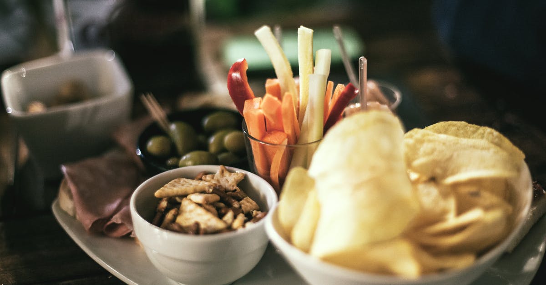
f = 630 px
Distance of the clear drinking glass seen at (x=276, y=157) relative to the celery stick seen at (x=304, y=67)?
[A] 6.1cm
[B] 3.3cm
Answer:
[A]
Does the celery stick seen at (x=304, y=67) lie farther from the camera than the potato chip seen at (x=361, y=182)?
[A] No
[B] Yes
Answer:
[B]
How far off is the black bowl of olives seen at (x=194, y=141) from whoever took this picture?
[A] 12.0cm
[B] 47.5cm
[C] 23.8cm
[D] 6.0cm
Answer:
[B]
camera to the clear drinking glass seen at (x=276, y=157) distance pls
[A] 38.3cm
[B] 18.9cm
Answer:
[A]
